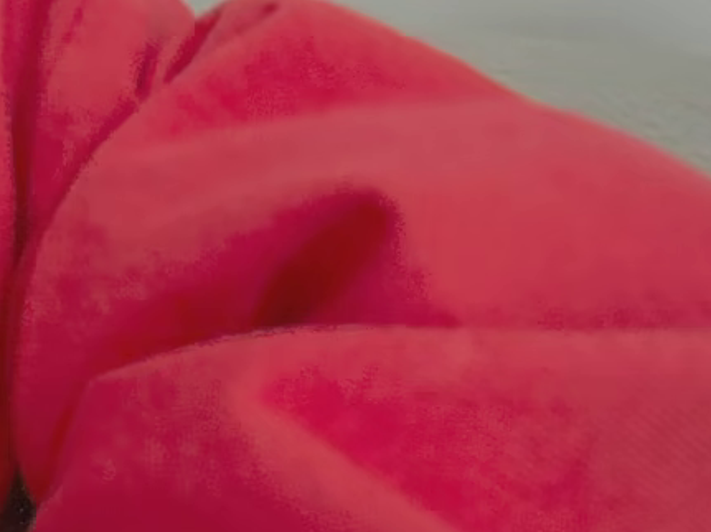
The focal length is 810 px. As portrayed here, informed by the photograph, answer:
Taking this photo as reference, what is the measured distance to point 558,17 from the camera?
676 millimetres

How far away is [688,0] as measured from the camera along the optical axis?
2.392ft

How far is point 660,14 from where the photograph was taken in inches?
28.56

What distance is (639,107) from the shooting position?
10.62 inches
